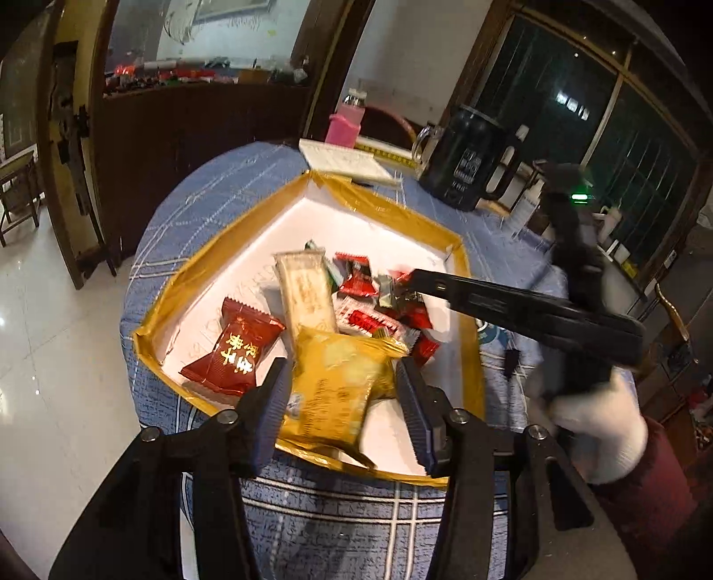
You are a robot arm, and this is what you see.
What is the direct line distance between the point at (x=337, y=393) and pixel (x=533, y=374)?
12.5 centimetres
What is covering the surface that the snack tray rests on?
A blue tablecloth with white lines
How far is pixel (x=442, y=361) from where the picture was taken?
24.2 centimetres
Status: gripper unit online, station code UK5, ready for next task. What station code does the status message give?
UK5
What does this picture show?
A gripper reaches toward a white tray with a yellow-brown rim holding wrapped snacks, while a gloved hand holds another black device at the right.
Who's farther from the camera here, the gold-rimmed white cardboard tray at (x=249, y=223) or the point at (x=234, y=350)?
the gold-rimmed white cardboard tray
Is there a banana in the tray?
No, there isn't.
